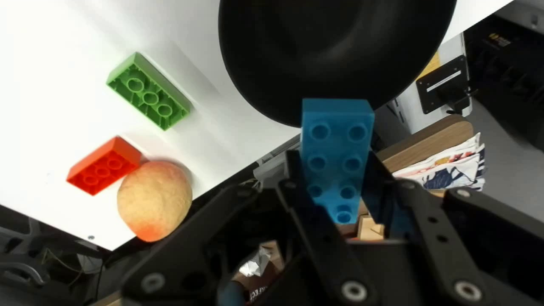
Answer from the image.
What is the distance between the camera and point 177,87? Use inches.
11.4

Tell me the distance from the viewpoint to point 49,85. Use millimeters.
265

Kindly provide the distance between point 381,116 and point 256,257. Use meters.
0.674

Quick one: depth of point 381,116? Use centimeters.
105.4

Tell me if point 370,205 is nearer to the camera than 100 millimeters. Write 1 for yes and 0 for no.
0

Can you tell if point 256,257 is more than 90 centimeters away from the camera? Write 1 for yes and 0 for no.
0

